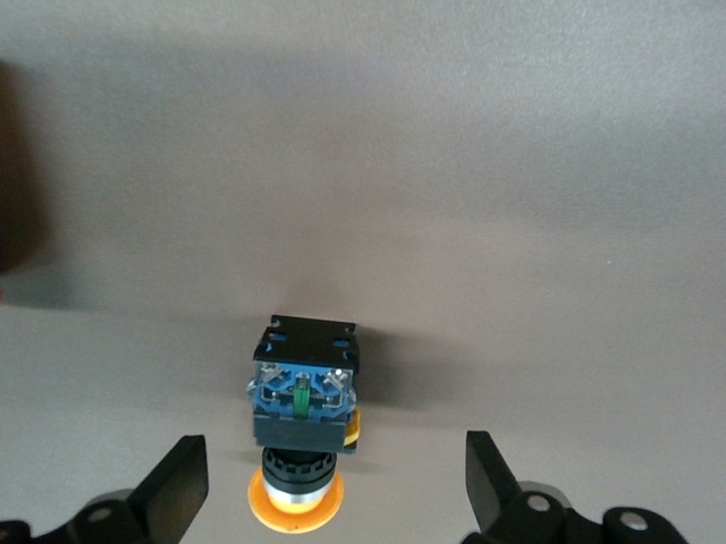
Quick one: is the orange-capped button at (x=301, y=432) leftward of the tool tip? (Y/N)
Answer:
Y.
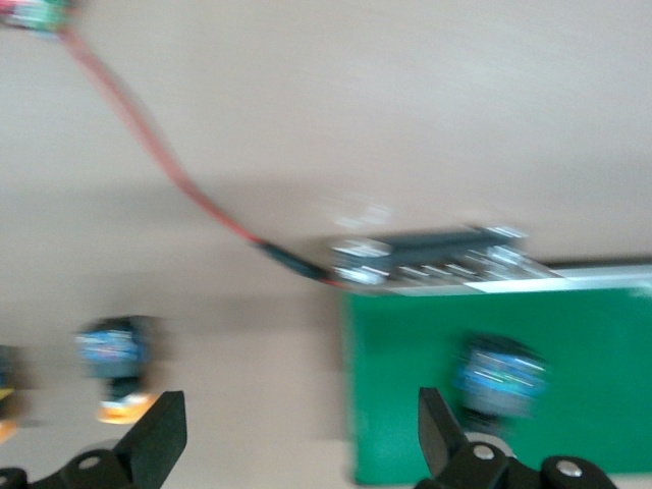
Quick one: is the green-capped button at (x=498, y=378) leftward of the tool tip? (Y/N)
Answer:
N.
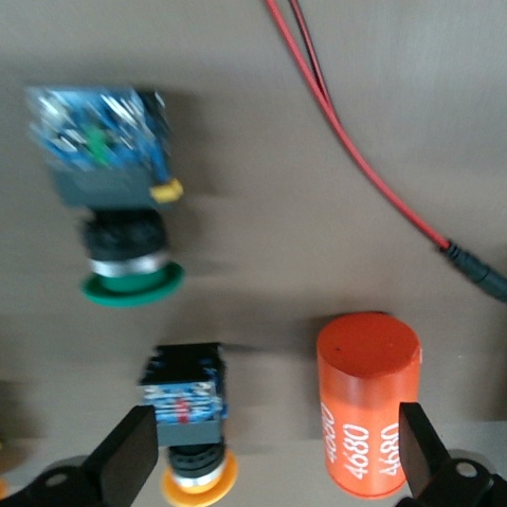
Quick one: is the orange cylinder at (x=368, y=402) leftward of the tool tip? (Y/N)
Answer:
N.
